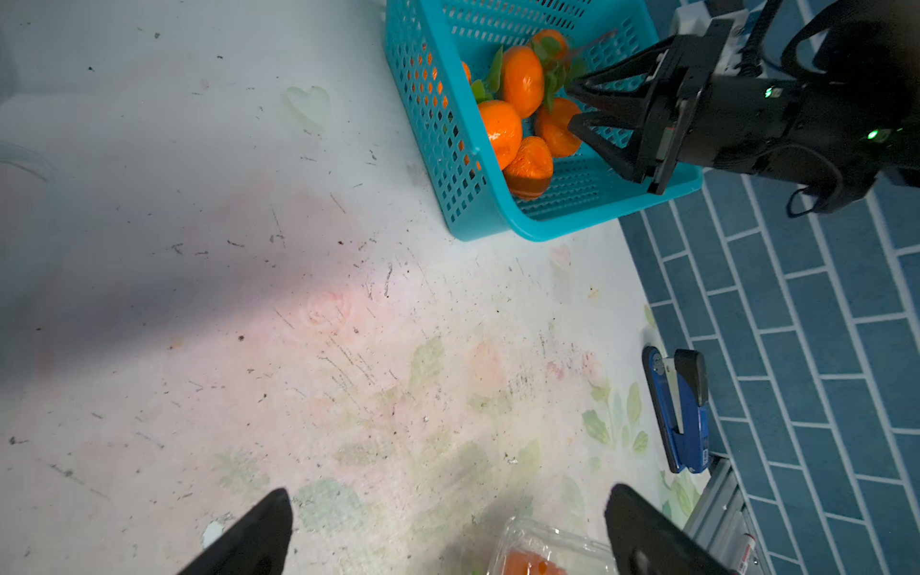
From the look of it, the teal basket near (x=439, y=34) is two hundred five millimetres from the camera.
In the wrist camera image, pointing straight at the teal basket requires the gripper to move up.
The side offset from the fingertips to the teal basket works out to seven millimetres to the left.
